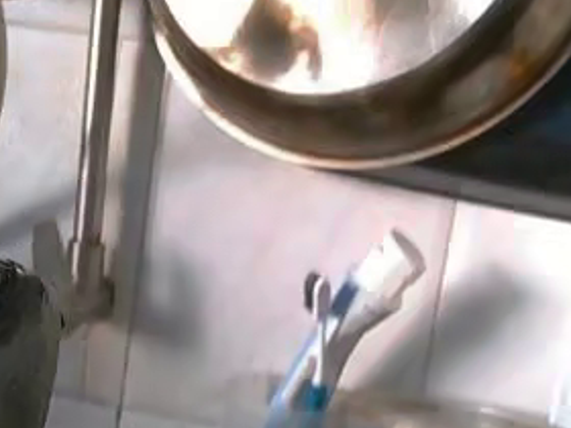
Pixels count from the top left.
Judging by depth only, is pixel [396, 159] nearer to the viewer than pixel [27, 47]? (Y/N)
Y
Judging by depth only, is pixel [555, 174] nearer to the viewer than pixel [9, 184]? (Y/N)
Y
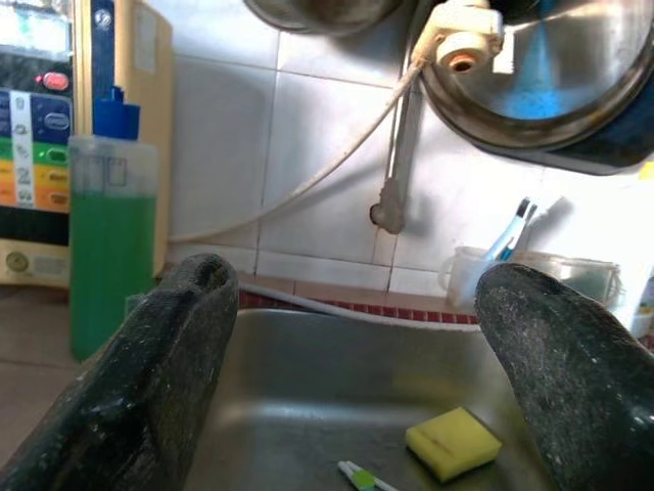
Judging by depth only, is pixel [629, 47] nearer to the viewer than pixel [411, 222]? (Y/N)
Y
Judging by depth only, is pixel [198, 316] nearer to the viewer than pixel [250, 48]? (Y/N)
Y
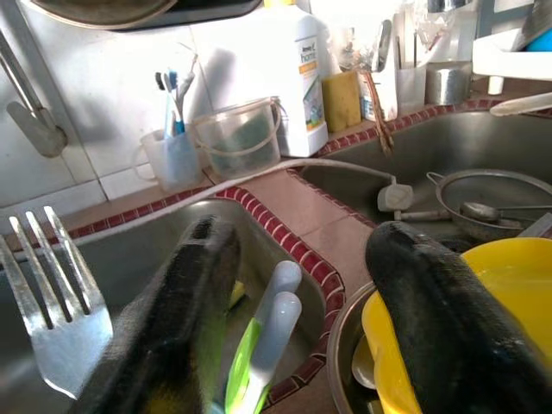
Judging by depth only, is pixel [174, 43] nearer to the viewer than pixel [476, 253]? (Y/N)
N
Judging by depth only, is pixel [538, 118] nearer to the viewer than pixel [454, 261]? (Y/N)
N
